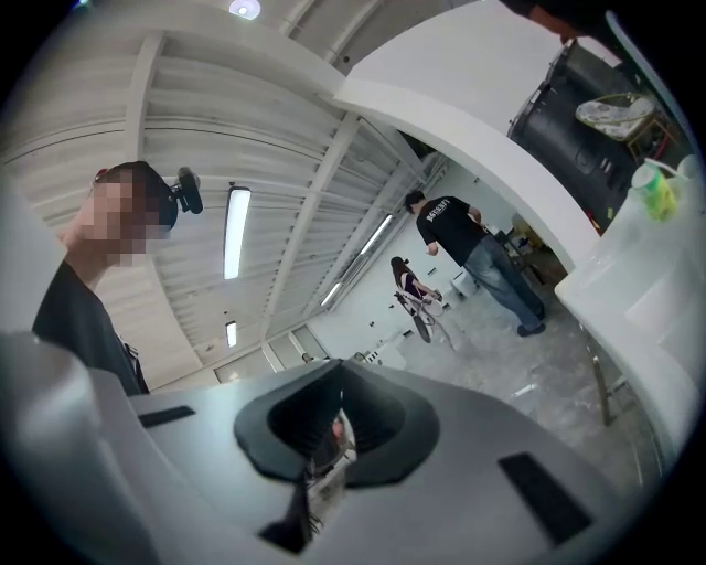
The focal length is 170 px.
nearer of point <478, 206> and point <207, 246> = point <207, 246>
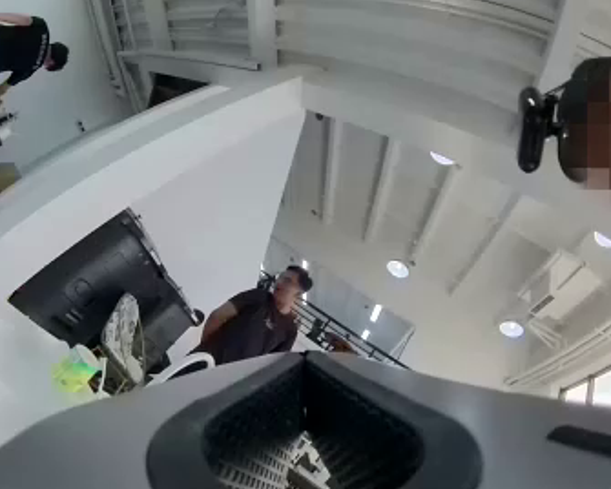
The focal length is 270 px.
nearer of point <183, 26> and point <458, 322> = point <183, 26>
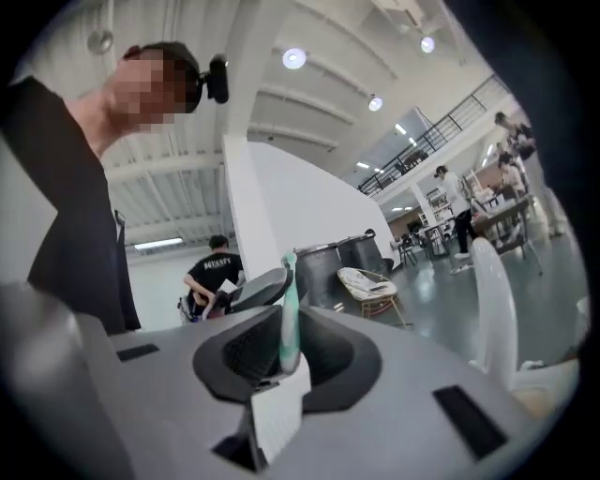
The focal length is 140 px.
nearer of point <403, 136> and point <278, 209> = point <278, 209>
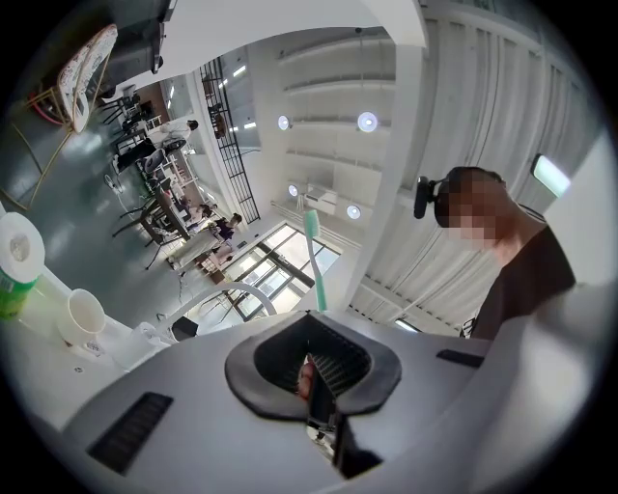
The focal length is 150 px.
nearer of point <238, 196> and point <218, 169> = point <218, 169>
